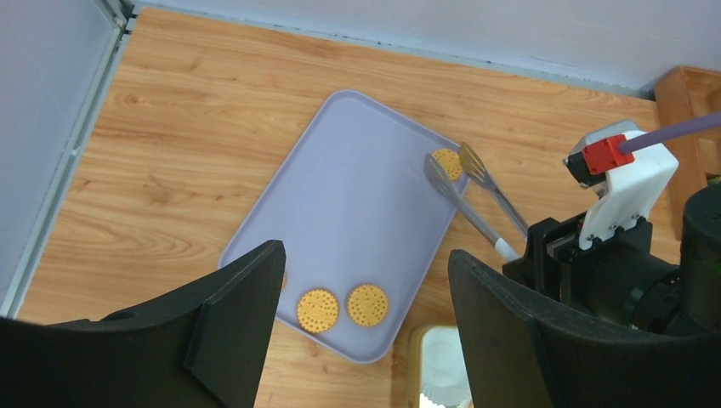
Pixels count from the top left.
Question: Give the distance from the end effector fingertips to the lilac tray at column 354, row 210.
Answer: That's about 32cm.

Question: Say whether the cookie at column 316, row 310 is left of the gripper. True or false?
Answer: True.

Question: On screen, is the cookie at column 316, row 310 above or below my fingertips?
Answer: In the photo, the cookie at column 316, row 310 is below the fingertips.

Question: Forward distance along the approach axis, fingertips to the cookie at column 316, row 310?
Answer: That'd be 9cm.

